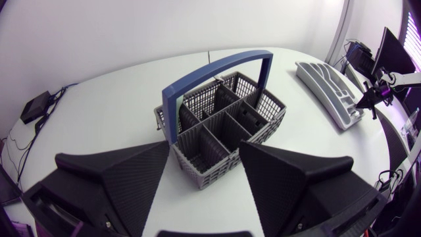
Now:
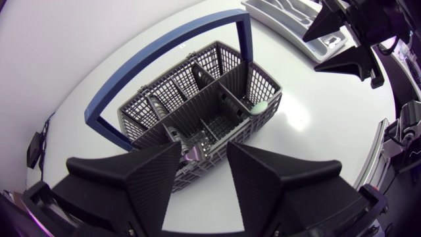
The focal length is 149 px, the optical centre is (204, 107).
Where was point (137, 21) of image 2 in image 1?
[201, 39]
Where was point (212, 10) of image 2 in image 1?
hidden
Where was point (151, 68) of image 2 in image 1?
hidden
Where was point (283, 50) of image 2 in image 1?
[320, 113]
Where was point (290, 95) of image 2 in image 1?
[321, 149]
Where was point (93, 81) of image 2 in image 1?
[139, 74]
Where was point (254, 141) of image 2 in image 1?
hidden
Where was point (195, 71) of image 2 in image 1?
moved
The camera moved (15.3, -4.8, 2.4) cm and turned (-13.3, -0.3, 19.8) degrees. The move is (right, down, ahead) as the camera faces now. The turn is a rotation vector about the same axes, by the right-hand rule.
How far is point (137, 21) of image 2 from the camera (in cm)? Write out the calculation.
Same point in image 1: (201, 39)
Lens distortion: too large to triangulate
Depth by eye ≈ 52.8 cm
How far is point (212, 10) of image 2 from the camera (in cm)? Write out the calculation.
Same point in image 1: hidden, so can't triangulate
Depth by eye ≈ 54.2 cm
